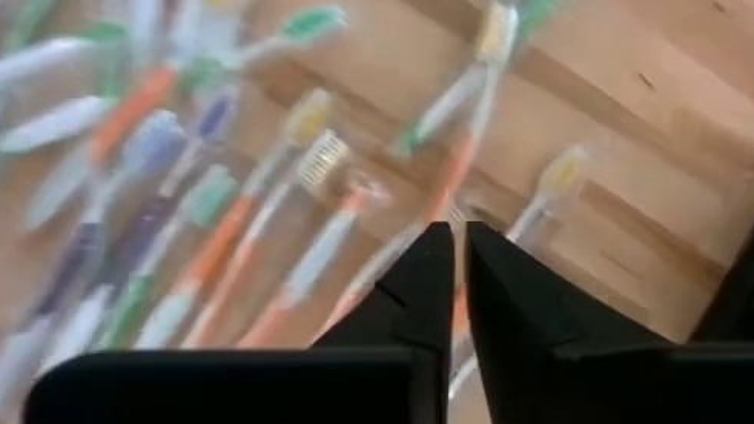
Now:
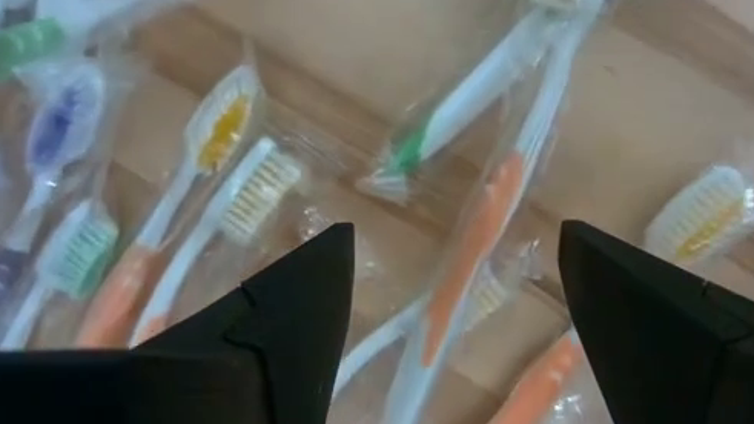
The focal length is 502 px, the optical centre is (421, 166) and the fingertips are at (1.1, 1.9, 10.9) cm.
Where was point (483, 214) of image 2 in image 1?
[450, 174]
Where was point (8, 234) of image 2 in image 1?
[163, 185]
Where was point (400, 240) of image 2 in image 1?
[403, 190]
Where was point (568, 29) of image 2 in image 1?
[492, 74]
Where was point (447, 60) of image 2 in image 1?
[429, 89]
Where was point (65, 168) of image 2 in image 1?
[210, 144]
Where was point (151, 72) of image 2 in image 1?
[260, 93]
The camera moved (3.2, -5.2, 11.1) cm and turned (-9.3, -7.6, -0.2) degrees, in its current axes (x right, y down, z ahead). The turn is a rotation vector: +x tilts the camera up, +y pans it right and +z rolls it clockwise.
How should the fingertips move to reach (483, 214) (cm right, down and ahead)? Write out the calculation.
Match in image 1: (450, 174)
Lens distortion: small
With the camera's turn undone = (450, 174) rotated by (9.3, 7.6, 0.2) degrees = (519, 92)
Parallax in y = 92 − 214 = -122 px
Pixels from centre = 92 − 166 = -74 px
Depth = (focal length × move down − pixels from centre × move ahead) ÷ parallax = (502 × (-5.2) − (-74) × 11.1) ÷ (-122) = (-2610.4 − (-821.4)) ÷ (-122) = -1789 ÷ (-122) = 14.7 cm
Right of the camera = (x − centre x) × depth ÷ focal length = (483 − 421) × 14.7 ÷ 502 = 1.8 cm
Down from the camera = (y − centre y) × depth ÷ focal length = (214 − 166) × 14.7 ÷ 502 = 1.4 cm
Offset = (right, down, depth) − fingertips = (1.8, 1.4, 14.7) − (1.1, 1.9, 10.9) = (0.7, -0.5, 3.8) cm
Between the fingers? no
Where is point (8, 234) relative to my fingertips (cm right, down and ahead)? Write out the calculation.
Match in image 1: (163, 185)
Lens distortion: small
With the camera's turn undone = (163, 185) rotated by (9.3, 7.6, 0.2) degrees = (241, 104)
Parallax in x = 241 − 8 = 233 px
Pixels from centre = 241 − 421 = -180 px
Depth = (focal length × move right − pixels from centre × move ahead) ÷ parallax = (502 × 3.2 − (-180) × 11.1) ÷ 233 = (1606.4 − (-1998)) ÷ 233 = 3604.4 ÷ 233 = 15.5 cm
Right of the camera = (x − centre x) × depth ÷ focal length = (8 − 421) × 15.5 ÷ 502 = -12.8 cm
Down from the camera = (y − centre y) × depth ÷ focal length = (234 − 166) × 15.5 ÷ 502 = 2.1 cm
Offset = (right, down, depth) − fingertips = (-12.8, 2.1, 15.5) − (1.1, 1.9, 10.9) = (-13.9, 0.2, 4.6) cm
Between the fingers? no
